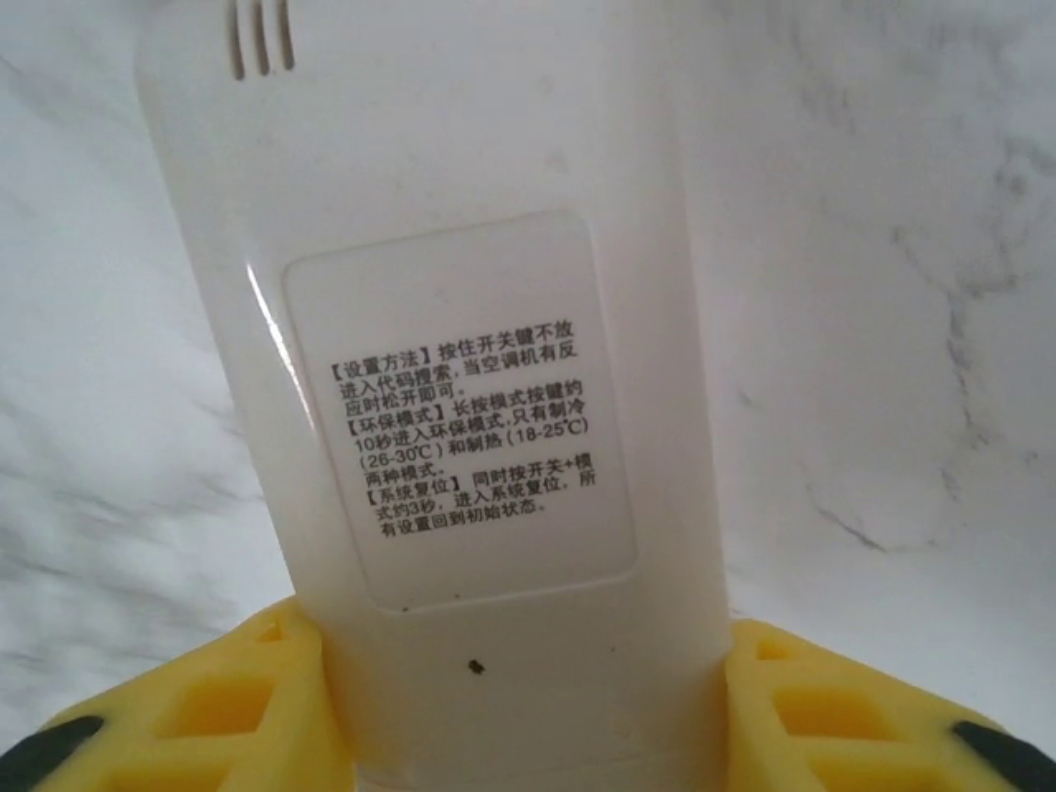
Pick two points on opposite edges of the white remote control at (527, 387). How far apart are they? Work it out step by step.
Physical size ≈ 5.2 cm
Edge pixels: (239, 416), (702, 370)
Apparent size = √((702 - 239)² + (416 - 370)²) = 465 px
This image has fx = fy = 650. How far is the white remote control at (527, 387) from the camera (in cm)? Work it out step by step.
Depth = focal length × physical size / apparent size = 650 × 5.2 / 465 = 7.3 cm
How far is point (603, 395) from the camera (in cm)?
6.9
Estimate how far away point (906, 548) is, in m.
0.149
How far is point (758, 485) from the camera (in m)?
0.159
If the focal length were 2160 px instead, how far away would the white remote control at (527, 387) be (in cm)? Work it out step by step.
Depth = focal length × physical size / apparent size = 2160 × 5.2 / 465 = 24.2 cm
